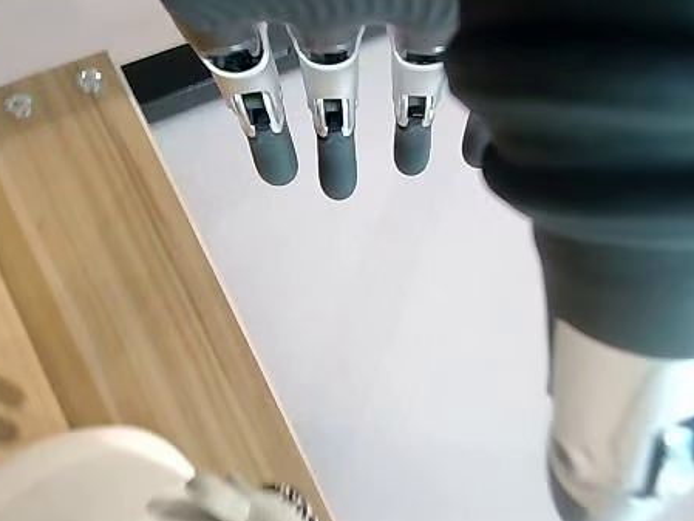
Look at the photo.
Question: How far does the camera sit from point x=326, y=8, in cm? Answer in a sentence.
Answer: Along the camera's viewing axis, point x=326, y=8 is 6.6 centimetres out.

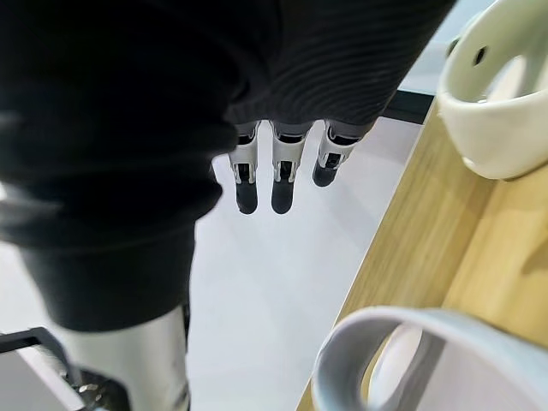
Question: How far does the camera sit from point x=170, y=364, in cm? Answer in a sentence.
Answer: Along the camera's viewing axis, point x=170, y=364 is 6.3 centimetres out.

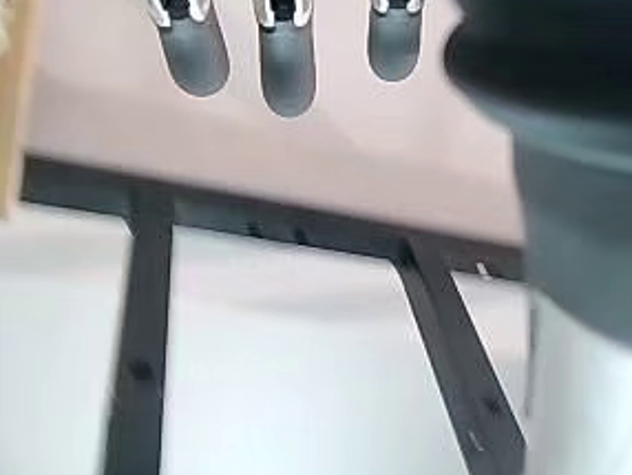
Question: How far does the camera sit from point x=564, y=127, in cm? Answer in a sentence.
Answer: Along the camera's viewing axis, point x=564, y=127 is 6.1 centimetres out.

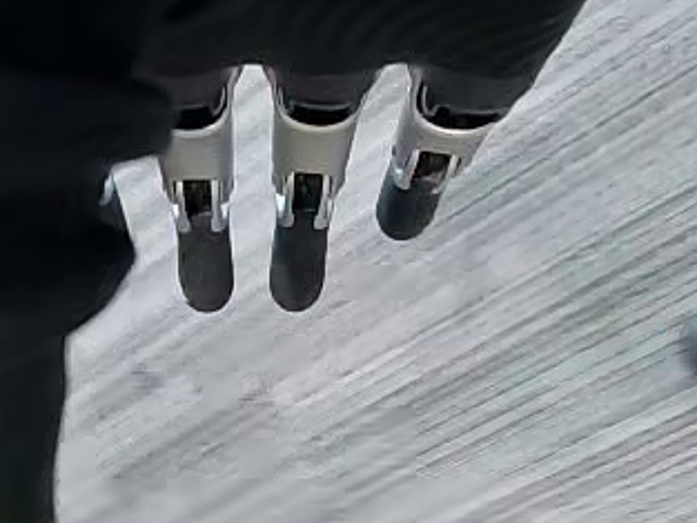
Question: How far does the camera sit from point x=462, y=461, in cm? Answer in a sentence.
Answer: Along the camera's viewing axis, point x=462, y=461 is 53.2 centimetres out.

